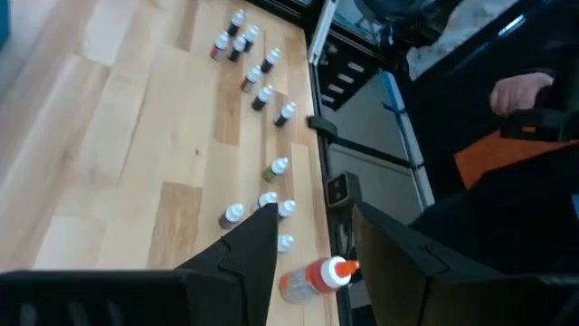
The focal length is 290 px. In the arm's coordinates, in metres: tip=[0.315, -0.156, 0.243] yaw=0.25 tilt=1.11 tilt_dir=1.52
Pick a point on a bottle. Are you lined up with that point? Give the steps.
Bottle: pixel (317, 280)
Where the gripper would land if lowered straight down: (167, 325)
Error right in the image ~ 0.118 m
Error up in the image ~ 0.040 m
Image right, in the arm's axes = (cos(yaw), sin(yaw)) = (cos(0.25), sin(0.25)) = (0.969, 0.247)
Image up, in the arm's axes = (-sin(yaw), cos(yaw)) = (-0.247, 0.969)
Move = error right * image right + error up * image up = 0.118 * (0.969, 0.247) + 0.040 * (-0.247, 0.969) = (0.104, 0.068) m
Target = tip + move = (0.315, -0.156) + (0.104, 0.068) = (0.419, -0.088) m
Length of the move = sqrt(0.104**2 + 0.068**2) = 0.124 m
Lined up (within 0.02 m)? 0.124 >= 0.02, so no
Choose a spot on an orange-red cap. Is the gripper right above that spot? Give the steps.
Orange-red cap: pixel (348, 266)
Where the gripper would land if lowered straight down: (167, 325)
Error right in the image ~ 0.128 m
Error up in the image ~ 0.044 m
Image right, in the arm's axes = (cos(yaw), sin(yaw)) = (cos(0.25), sin(0.25)) = (0.969, 0.247)
Image up, in the arm's axes = (-sin(yaw), cos(yaw)) = (-0.247, 0.969)
Move = error right * image right + error up * image up = 0.128 * (0.969, 0.247) + 0.044 * (-0.247, 0.969) = (0.113, 0.074) m
Target = tip + move = (0.315, -0.156) + (0.113, 0.074) = (0.428, -0.082) m
Length of the move = sqrt(0.113**2 + 0.074**2) = 0.135 m
Lined up (within 0.02 m)? 0.135 >= 0.02, so no
